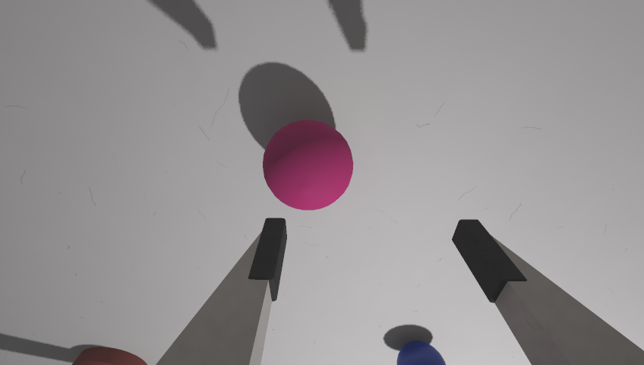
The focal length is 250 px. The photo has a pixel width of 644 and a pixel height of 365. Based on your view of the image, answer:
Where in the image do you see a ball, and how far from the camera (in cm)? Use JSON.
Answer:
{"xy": [307, 165], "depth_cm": 13.1}

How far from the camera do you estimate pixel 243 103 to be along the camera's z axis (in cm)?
16.8

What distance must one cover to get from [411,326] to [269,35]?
332 millimetres

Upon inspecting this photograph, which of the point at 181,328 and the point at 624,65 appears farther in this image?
the point at 181,328

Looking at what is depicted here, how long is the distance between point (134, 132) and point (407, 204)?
21.5 cm

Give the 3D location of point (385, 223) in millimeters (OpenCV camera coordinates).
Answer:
(56, 36, 220)

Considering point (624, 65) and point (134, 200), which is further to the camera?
point (134, 200)

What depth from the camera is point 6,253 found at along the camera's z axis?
242mm

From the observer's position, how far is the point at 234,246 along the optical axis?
23.6cm

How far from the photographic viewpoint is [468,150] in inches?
7.24

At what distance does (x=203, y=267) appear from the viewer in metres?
0.250

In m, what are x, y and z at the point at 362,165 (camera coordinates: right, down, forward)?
(0.031, -0.013, 0.191)

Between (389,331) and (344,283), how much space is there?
0.356 feet

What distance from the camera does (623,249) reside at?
233 mm

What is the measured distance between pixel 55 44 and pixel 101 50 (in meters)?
0.026

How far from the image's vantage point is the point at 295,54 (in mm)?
153

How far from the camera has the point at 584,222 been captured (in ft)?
0.714

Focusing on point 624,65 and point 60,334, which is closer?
point 624,65
